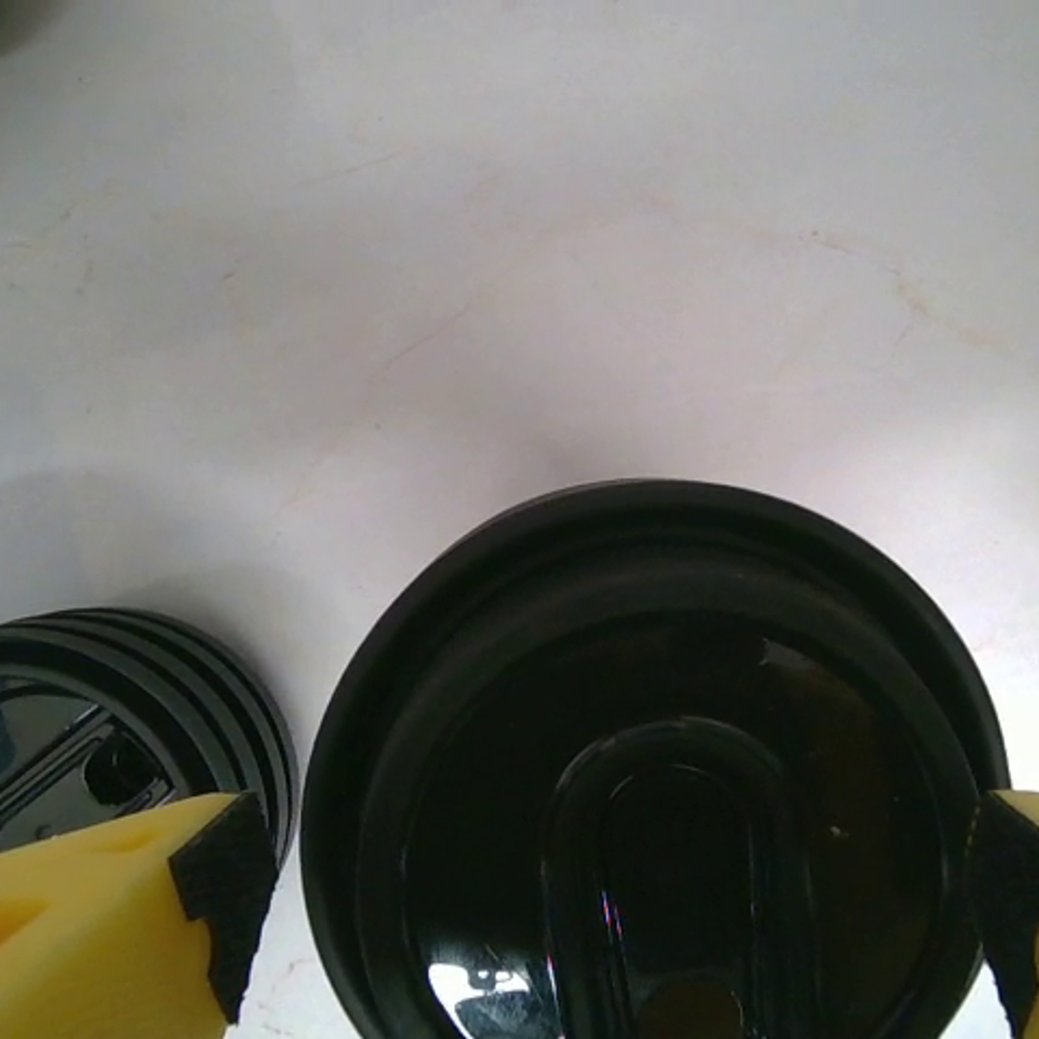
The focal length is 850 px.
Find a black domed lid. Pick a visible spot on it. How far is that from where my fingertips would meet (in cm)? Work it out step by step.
Where the fingertips would meet: pixel (615, 835), depth ≈ 9.4 cm
Black domed lid: pixel (665, 784), depth ≈ 10.0 cm
Forward = object depth - fingertip depth = 10.0 - 9.4 = 0.6 cm
Right of the fingertips ≈ 0.6 cm
Down from the fingertips ≈ -0.3 cm
Total distance = sqrt(forward^2 + right^2 + down^2) = sqrt(0.6^2 + 0.6^2 + (-0.3)^2) = 0.9 cm
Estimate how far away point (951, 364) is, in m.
0.21
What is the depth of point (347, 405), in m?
0.21
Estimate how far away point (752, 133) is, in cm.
20.7
